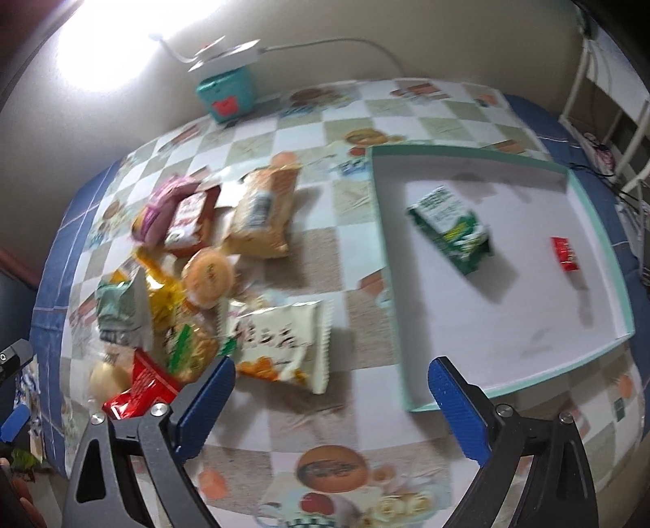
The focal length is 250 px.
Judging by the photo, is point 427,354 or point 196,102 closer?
point 427,354

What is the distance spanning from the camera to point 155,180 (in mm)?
302

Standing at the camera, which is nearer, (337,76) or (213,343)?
(213,343)

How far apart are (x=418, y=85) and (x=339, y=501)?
1.821 feet

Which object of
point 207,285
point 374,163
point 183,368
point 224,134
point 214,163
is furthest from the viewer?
point 224,134

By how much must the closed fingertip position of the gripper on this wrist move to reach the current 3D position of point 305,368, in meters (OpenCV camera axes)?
(-0.017, 0.020, 0.034)

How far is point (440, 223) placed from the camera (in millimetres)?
179

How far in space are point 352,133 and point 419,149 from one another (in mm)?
101

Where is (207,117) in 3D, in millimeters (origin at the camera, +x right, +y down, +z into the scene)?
(-233, -324, 358)

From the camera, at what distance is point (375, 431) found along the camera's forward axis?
0.155 meters

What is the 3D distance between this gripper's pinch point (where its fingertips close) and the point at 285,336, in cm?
5.2

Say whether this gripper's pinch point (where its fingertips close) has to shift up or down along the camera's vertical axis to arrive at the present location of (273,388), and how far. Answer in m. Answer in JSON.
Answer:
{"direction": "down", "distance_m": 0.041}

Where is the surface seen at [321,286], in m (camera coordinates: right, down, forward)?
(-0.006, 0.000, 0.201)

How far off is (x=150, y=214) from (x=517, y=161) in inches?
16.99

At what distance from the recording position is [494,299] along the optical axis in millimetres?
176

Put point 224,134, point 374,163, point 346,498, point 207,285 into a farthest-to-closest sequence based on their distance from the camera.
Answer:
point 224,134
point 374,163
point 207,285
point 346,498

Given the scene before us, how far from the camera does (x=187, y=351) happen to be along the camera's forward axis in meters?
0.165

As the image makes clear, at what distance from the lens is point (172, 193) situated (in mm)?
229

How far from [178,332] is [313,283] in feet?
0.397

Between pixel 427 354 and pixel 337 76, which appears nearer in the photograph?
pixel 427 354

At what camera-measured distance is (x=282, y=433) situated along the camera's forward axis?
161 mm

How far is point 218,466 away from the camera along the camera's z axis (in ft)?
0.499

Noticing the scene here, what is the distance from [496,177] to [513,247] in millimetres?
96

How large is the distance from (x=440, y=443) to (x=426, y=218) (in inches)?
6.84

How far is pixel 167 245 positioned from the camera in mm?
212

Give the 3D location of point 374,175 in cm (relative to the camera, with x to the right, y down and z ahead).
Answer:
(4.5, -10.9, 22.7)

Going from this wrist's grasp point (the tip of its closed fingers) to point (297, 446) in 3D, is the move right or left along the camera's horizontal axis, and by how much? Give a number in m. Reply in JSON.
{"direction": "left", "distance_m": 0.024}
